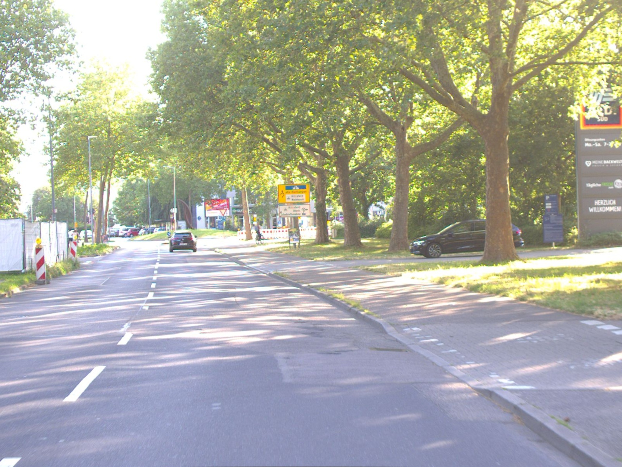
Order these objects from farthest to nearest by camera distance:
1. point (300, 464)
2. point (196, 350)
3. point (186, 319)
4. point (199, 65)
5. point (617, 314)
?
1. point (199, 65)
2. point (186, 319)
3. point (617, 314)
4. point (196, 350)
5. point (300, 464)

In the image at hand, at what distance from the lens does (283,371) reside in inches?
592

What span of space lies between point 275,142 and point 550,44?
2536cm

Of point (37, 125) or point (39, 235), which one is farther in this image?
point (37, 125)

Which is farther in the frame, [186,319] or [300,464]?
[186,319]

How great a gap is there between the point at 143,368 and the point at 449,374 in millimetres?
3478

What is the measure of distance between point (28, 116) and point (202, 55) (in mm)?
15990

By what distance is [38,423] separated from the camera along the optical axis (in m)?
10.7

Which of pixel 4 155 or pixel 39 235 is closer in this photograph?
pixel 39 235

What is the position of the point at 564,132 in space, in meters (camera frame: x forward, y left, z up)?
(63.51, -12.04, 4.76)

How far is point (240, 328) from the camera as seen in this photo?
2135 centimetres

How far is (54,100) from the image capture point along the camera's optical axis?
55693 mm

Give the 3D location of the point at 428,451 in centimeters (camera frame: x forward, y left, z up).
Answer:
(936, -82, -152)

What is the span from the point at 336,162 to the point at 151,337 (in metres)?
54.6

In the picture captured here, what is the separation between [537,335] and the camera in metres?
19.0

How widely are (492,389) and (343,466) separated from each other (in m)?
4.97

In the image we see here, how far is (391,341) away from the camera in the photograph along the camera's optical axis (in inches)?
787

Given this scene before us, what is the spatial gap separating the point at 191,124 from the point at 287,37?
3750 cm

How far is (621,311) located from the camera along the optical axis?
2159cm

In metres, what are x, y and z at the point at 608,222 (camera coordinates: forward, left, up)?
(58.06, -12.93, 0.46)

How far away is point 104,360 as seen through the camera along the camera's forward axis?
53.6 feet

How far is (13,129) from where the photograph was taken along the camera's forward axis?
59.2 meters

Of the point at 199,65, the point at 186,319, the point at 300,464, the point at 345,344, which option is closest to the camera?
the point at 300,464
